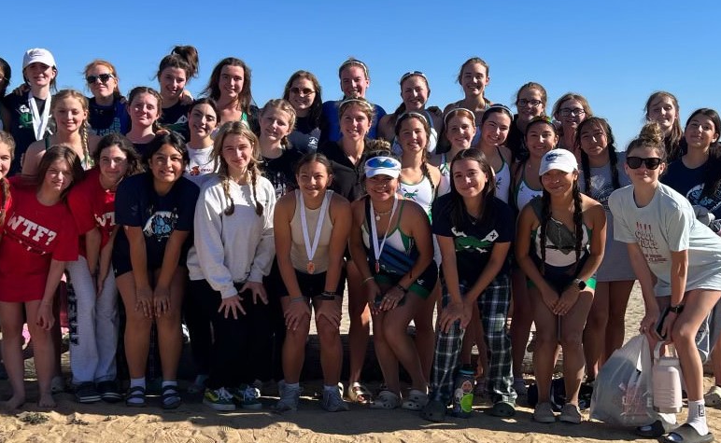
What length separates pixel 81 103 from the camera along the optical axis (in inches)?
229

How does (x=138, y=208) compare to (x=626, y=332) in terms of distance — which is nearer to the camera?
(x=138, y=208)

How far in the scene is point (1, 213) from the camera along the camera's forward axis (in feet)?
17.1

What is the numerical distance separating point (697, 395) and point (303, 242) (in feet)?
10.1

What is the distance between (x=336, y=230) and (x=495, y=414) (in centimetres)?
188

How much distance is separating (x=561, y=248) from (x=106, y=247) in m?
3.57

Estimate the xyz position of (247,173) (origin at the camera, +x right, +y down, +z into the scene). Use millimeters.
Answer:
(-898, -379, 5611)

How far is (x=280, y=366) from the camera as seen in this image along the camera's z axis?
6103mm

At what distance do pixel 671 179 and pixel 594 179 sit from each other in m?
0.73

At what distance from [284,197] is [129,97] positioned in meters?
1.89

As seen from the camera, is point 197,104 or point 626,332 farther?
point 626,332

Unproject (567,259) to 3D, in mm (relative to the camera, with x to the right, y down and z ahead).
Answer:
(1571, 292, 5375)

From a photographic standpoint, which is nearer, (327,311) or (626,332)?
(327,311)

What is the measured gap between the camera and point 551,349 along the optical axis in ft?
17.6

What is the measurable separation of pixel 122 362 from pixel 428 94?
153 inches

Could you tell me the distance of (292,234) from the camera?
5.57 m

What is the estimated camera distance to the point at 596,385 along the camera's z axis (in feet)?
17.4

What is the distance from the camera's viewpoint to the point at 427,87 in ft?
23.4

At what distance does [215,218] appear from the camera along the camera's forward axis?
17.7 feet

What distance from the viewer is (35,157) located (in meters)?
5.69

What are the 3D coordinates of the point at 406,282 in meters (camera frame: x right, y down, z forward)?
(0.36, 0.48, 5.52)
